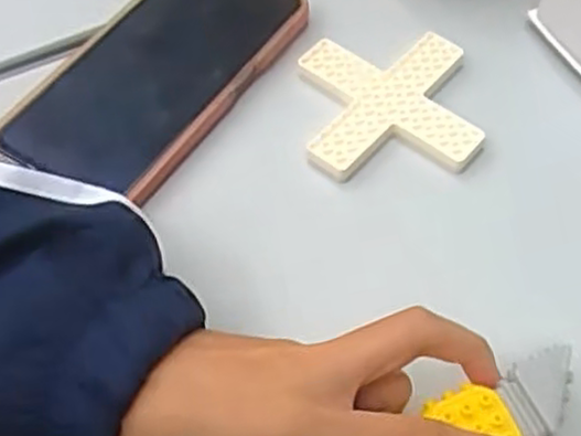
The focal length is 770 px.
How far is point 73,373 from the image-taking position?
24.7 cm

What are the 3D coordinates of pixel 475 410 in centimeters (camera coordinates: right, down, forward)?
(6.7, 6.9, 26.7)

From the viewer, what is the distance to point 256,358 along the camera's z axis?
0.858 feet

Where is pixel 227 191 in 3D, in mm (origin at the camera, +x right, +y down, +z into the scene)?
(-28, -12, 369)

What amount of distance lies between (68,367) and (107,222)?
67mm

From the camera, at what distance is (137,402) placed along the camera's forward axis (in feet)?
0.827

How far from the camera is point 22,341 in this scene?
10.08 inches

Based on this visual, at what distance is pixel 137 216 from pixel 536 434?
0.564 ft

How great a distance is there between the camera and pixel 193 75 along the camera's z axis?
1.265ft

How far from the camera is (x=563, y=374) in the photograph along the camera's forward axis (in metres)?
0.280

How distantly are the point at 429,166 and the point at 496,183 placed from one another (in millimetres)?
34

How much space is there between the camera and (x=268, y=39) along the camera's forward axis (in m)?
0.404

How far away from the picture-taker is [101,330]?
0.866ft

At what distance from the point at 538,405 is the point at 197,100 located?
8.48 inches

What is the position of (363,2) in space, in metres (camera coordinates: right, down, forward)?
(0.044, -0.125, 0.448)

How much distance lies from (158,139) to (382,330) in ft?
0.551

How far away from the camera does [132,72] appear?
387 millimetres

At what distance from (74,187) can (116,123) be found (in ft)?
0.260
